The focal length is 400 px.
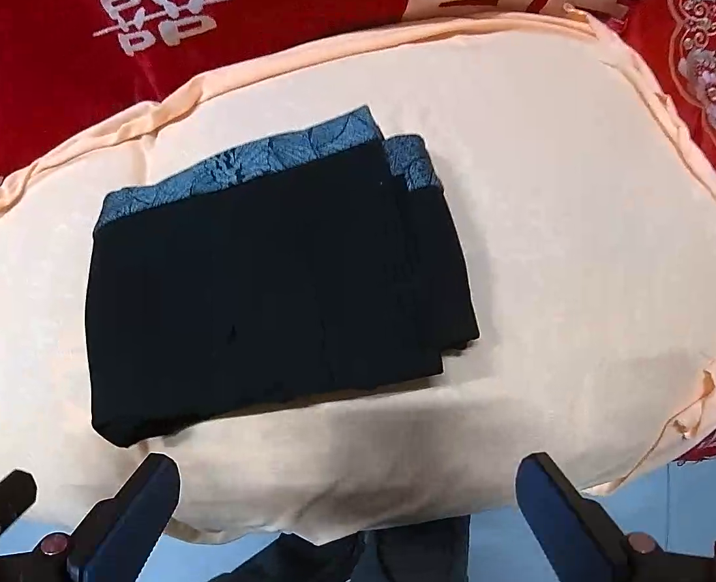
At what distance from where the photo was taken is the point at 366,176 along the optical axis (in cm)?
25.0

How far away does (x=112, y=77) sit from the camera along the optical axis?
379mm

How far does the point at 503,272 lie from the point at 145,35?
1.469ft

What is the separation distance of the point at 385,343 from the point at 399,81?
28.7cm

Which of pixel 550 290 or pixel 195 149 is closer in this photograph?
pixel 550 290

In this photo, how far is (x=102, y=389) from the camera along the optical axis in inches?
9.95

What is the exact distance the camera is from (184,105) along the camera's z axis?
0.407 m

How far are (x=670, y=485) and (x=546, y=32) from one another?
964 millimetres

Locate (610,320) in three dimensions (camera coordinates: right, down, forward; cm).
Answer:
(20.6, 1.7, 28.3)

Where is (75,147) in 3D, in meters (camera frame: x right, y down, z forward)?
(-0.375, -0.209, 0.422)

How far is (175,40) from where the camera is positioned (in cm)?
35.6

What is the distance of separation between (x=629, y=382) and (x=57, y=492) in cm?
57.6

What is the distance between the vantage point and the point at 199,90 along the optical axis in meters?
0.411

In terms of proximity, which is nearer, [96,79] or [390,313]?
[390,313]

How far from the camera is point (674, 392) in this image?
0.873 ft

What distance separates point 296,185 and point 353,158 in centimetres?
4.1

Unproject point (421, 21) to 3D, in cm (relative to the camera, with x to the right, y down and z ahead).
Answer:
(7.4, -31.7, 38.9)

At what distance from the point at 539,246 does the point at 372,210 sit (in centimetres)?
14.9

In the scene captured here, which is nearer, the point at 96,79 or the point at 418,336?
the point at 418,336

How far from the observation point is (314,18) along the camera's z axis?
37.1cm

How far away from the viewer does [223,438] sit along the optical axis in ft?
1.001
